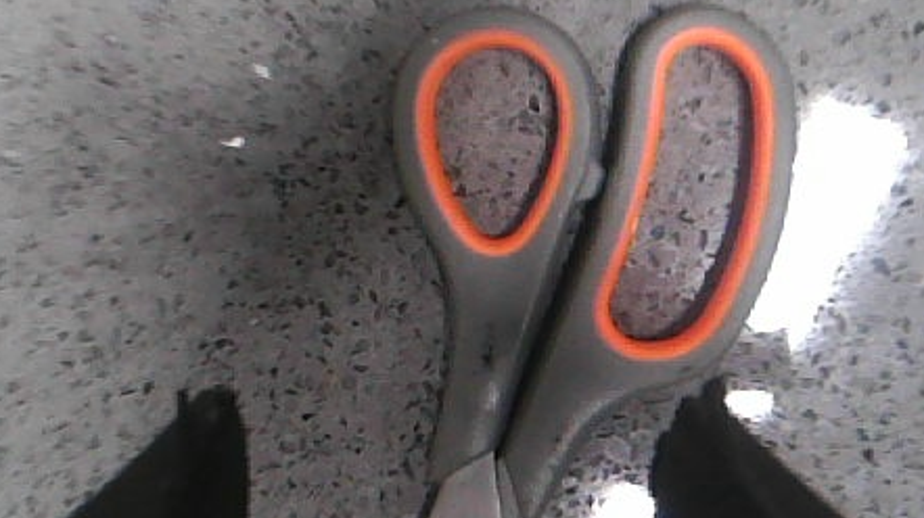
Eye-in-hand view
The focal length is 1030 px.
Query: Can you confirm the jaws are lined up with the scissors at (592,207) to within 0.7 inches?
A) Yes B) No
Result: B
Query: By how much should the gripper move forward to bring its tips level with the scissors at (592,207)?
A) 2 inches B) 3 inches C) 1 inch
Result: B
